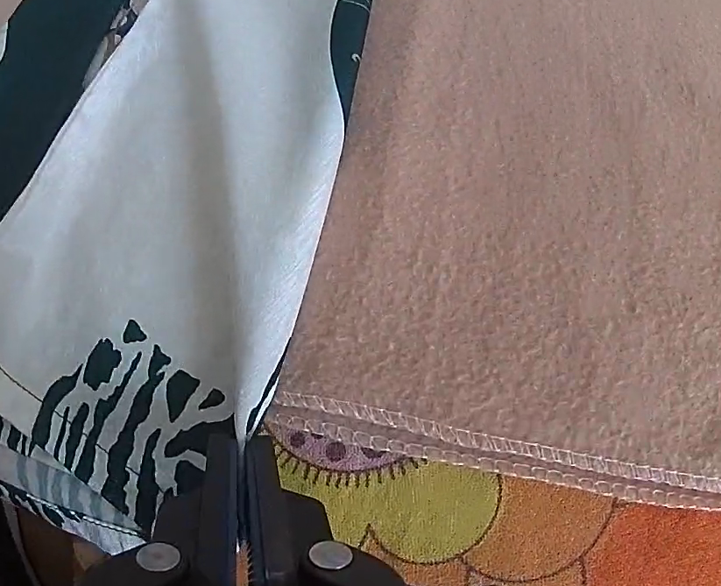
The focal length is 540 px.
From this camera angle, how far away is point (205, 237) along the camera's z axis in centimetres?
14.0

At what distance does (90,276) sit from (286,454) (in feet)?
0.249

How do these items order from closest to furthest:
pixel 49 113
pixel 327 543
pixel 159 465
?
pixel 327 543 < pixel 159 465 < pixel 49 113

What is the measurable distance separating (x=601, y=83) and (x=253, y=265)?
0.414 feet

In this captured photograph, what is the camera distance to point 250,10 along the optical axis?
18.4 centimetres

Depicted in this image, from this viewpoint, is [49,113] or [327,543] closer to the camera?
[327,543]

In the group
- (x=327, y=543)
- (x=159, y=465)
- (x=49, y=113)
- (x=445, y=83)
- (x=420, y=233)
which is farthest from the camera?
(x=49, y=113)

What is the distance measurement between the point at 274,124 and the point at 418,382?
84mm

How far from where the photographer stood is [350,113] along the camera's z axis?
0.169 m

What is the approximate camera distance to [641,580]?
0.102m

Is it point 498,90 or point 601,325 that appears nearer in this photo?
point 601,325

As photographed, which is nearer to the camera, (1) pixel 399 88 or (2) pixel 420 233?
(2) pixel 420 233

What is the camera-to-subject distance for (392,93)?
169 mm

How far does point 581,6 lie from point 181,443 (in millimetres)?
198

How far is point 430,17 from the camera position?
182mm

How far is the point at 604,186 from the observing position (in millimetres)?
141

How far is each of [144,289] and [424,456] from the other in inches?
3.34

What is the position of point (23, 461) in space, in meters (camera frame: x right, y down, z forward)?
(-0.092, 0.048, 0.124)

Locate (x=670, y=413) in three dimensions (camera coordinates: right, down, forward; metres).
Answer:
(0.077, 0.027, 0.113)

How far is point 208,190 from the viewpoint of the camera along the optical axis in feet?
0.478

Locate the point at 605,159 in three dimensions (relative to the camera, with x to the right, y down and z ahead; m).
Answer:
(0.074, -0.038, 0.144)

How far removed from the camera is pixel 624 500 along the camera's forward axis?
0.110 meters

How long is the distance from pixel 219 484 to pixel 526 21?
0.179m
